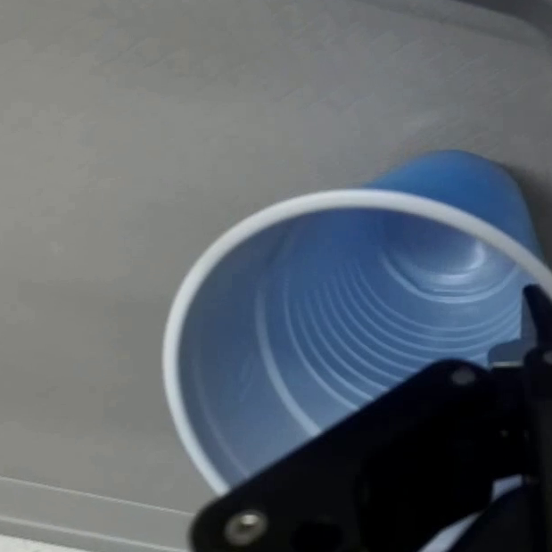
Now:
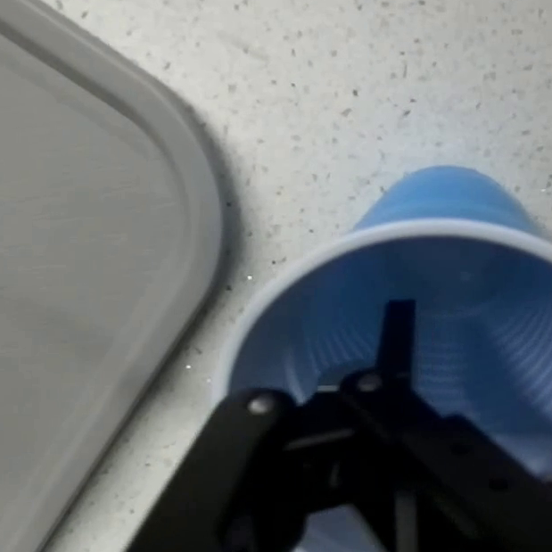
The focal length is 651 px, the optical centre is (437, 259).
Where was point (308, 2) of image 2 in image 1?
out of view
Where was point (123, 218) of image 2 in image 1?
[520, 117]
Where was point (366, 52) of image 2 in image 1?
out of view
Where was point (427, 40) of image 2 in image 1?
out of view
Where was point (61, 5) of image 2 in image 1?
out of view
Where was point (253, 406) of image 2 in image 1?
on the gripper
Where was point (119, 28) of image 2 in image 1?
out of view
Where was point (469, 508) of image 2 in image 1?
on the gripper
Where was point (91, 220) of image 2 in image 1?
[491, 131]
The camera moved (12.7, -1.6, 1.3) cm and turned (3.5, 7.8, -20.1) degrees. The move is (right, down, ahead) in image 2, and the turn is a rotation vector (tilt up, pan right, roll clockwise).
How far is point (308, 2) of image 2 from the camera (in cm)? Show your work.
In image 1: out of view, so can't triangulate
Depth ≈ 21.5 cm
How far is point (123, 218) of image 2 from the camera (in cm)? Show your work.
In image 1: (520, 117)
Lens distortion: small
Without the rotation = (520, 117) rotated by (-3.5, -7.8, 20.1) degrees = (468, 180)
Shift in x = 468 - 123 = 345 px
Pixels from centre = 468 - 437 = 31 px
Depth = (focal length · move right - pixels from centre · move ahead) / shift = (651 · 12.7 - 31 · 1.3) / 345 = (8267.7 - 40.3) / 345 = 8227.4 / 345 = 23.8 cm
